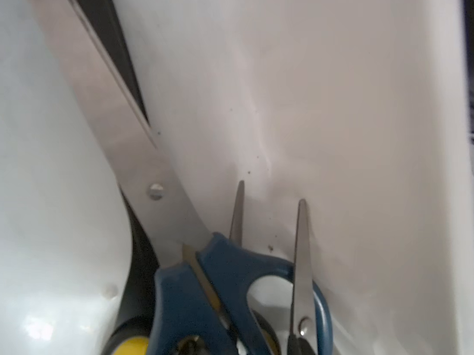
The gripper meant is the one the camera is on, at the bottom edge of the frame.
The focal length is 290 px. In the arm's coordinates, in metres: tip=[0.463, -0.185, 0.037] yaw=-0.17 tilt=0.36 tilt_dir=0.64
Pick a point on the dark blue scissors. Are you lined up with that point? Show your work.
Dark blue scissors: pixel (192, 292)
Spot straight below the gripper: (248, 350)
Offset right in the image ≈ -0.017 m
Offset up in the image ≈ 0.024 m
Image right, in the arm's axes = (cos(yaw), sin(yaw)) = (cos(-0.17), sin(-0.17)) = (0.986, -0.169)
Image up, in the arm's axes = (-sin(yaw), cos(yaw)) = (0.169, 0.986)
Move = offset right × image right + offset up × image up = -0.017 × (0.986, -0.169) + 0.024 × (0.169, 0.986) = (-0.013, 0.027) m
Target = tip + move = (0.463, -0.185) + (-0.013, 0.027) = (0.450, -0.158) m
Length of the move = √((-0.013)² + 0.027²) = 0.030 m
Lined up (within 0.02 m)? 0.030 ≥ 0.02, so no
